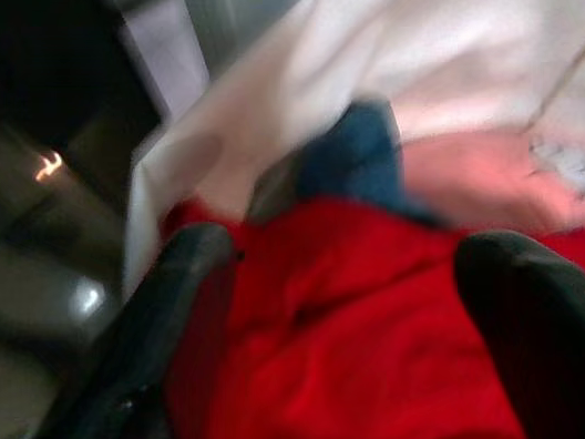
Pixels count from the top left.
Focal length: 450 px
(1) Based on this photo, what's the distance between pixel (348,354) and pixel (482,123)? Report lengths in cm. Format: JSON
Solution: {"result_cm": 22.6}
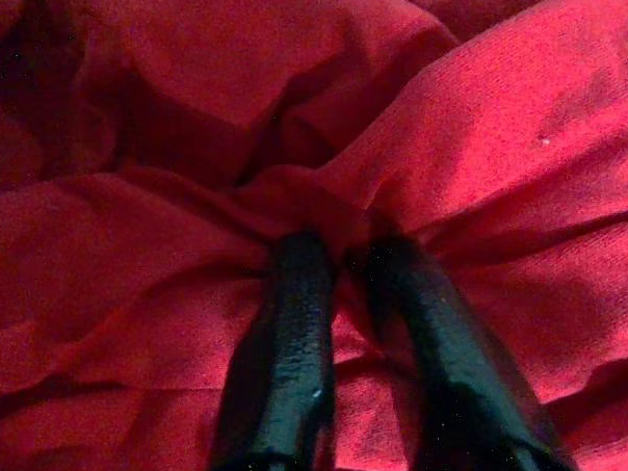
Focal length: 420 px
(2) Based on this photo, what's the distance between pixel (94,455) and pixel (139,408)? Report lengths in cm. Format: JSON
Solution: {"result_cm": 1.3}
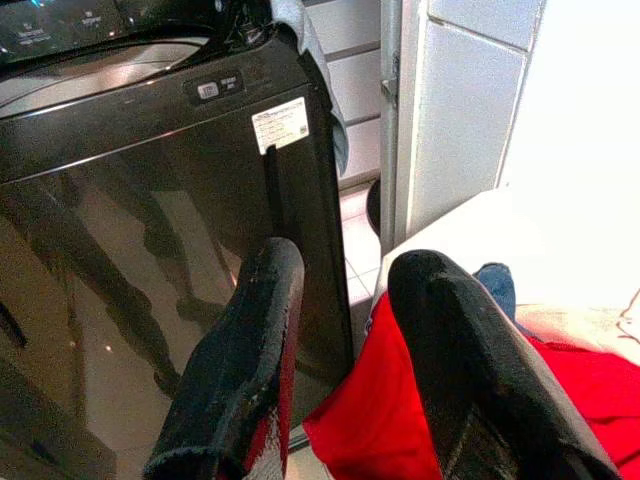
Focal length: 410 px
(3) Based on this photo, what's the distance between pixel (478,144) and pixel (69,55)? Report lengths in cm. Format: JSON
Solution: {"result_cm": 68.6}
